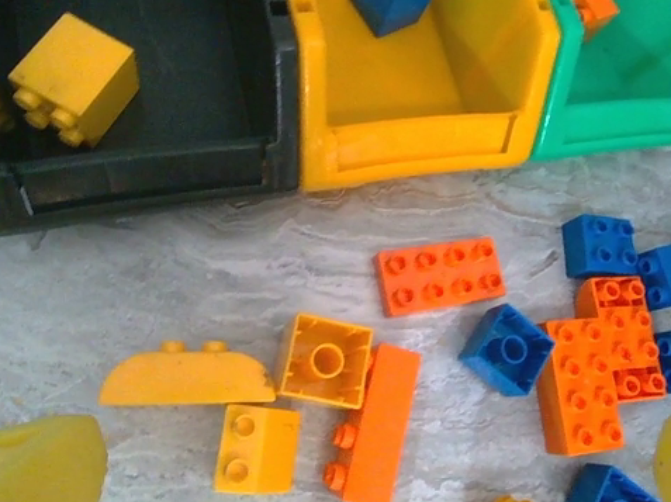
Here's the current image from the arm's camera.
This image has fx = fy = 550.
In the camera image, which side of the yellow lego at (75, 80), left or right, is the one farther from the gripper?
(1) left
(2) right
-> (1) left
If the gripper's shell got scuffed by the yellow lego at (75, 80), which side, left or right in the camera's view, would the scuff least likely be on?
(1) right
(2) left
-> (1) right
